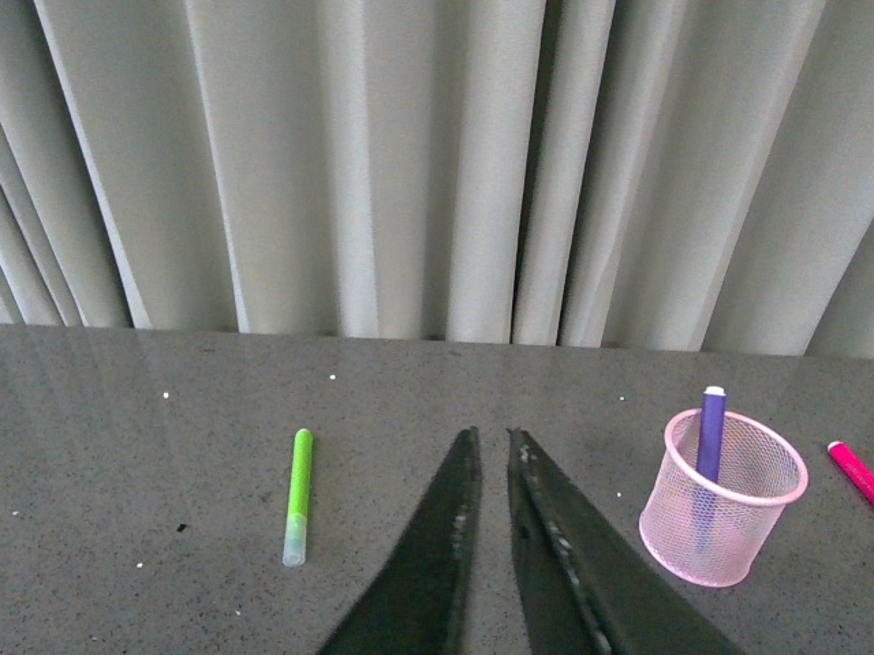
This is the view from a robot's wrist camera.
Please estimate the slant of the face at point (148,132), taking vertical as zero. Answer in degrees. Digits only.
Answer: 4
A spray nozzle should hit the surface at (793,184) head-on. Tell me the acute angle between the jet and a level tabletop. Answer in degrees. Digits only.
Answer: 4
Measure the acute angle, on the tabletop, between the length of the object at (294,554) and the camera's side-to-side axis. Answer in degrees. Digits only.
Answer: 82
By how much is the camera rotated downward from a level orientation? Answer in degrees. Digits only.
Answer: 30
